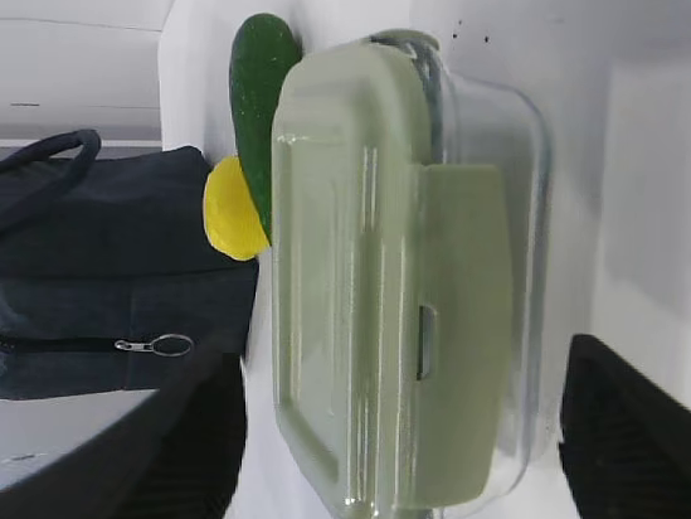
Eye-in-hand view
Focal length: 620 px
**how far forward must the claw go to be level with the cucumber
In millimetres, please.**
256 mm

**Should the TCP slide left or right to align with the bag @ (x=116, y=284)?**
left

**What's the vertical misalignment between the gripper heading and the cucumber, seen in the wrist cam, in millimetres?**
31 mm up

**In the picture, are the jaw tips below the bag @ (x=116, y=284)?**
yes

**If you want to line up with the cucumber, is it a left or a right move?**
left

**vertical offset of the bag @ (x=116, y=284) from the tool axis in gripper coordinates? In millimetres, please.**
129 mm down

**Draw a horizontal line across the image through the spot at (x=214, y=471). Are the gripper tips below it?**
no

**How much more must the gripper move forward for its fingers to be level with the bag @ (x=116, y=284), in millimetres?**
291 mm

